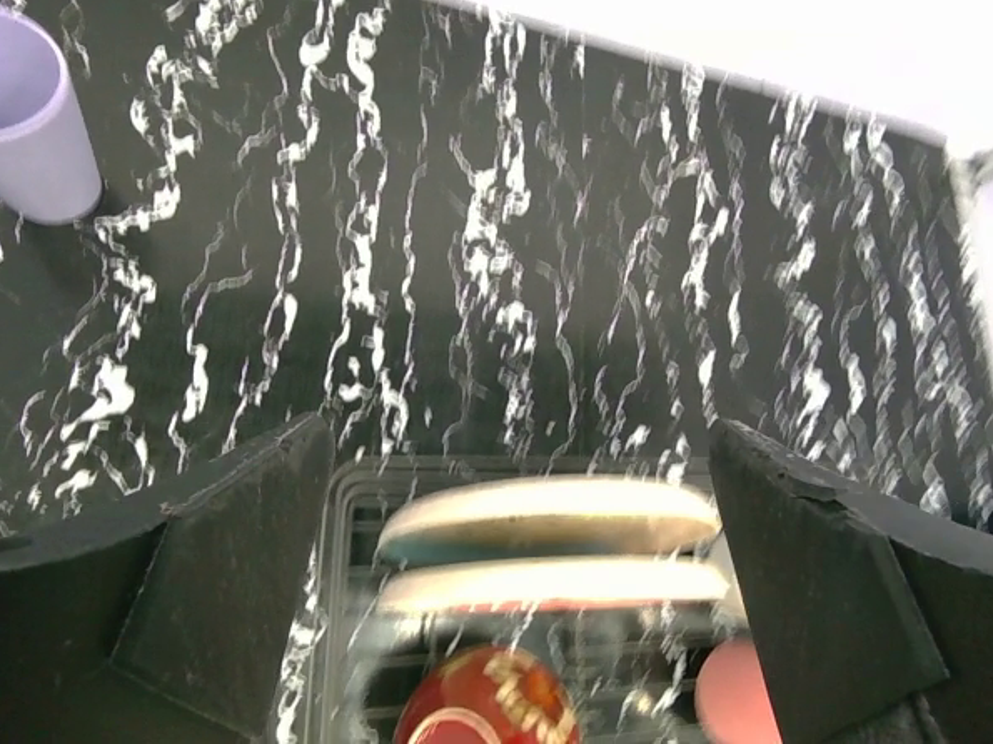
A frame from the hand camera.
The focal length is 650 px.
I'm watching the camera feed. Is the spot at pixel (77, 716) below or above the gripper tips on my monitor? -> In the camera image, the spot at pixel (77, 716) is below the gripper tips.
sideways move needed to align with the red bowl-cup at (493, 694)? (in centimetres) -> My estimate is 2 centimetres left.
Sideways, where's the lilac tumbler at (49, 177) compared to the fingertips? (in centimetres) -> Roughly 30 centimetres left.
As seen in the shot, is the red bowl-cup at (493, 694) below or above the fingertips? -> In the shot, the red bowl-cup at (493, 694) is below the fingertips.
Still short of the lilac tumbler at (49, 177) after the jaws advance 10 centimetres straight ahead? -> Yes
